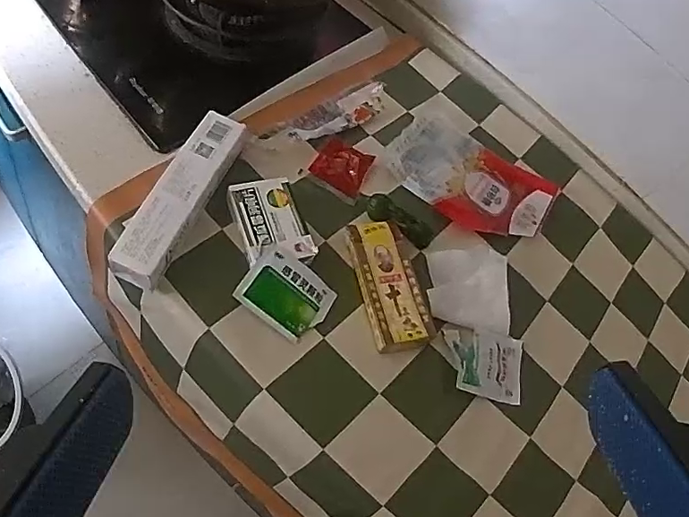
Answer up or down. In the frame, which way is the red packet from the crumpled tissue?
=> Up.
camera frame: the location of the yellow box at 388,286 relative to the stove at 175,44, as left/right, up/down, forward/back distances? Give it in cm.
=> 26.9 cm right, then 28.6 cm down, then 12.4 cm back.
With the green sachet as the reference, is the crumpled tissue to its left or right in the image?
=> Right.
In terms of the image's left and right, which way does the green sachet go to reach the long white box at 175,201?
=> Left.
